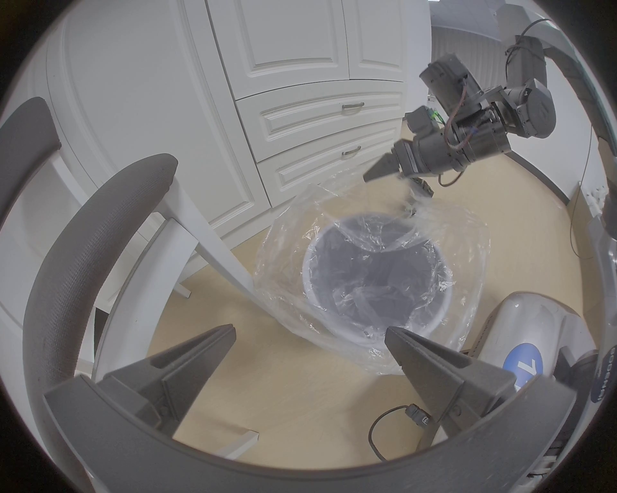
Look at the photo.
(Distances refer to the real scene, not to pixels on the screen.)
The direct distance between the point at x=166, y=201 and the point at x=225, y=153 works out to 35.2 cm.
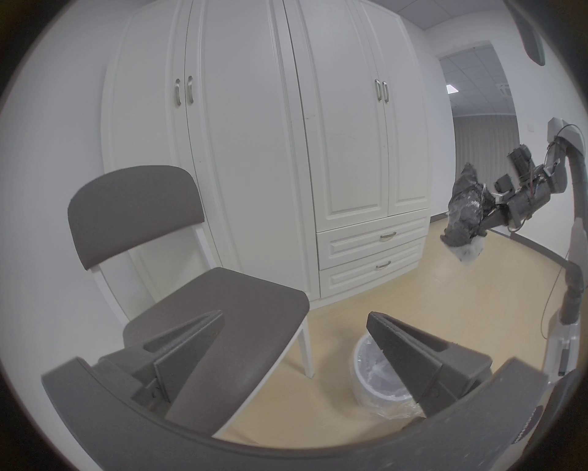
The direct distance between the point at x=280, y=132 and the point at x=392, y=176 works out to 55.0 cm.
